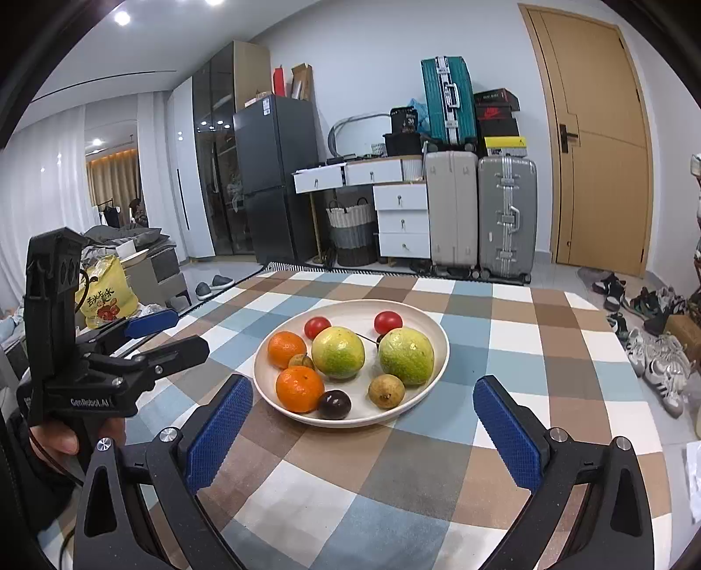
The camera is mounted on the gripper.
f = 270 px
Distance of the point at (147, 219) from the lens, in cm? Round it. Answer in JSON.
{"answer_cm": 247}

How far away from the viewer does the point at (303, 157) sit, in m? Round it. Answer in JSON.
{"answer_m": 1.97}

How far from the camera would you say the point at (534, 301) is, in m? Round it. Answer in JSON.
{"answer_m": 0.35}

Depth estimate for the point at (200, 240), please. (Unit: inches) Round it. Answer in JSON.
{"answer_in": 112}

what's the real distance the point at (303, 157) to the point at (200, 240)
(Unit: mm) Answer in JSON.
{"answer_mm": 1802}

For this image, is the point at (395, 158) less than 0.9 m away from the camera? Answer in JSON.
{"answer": false}

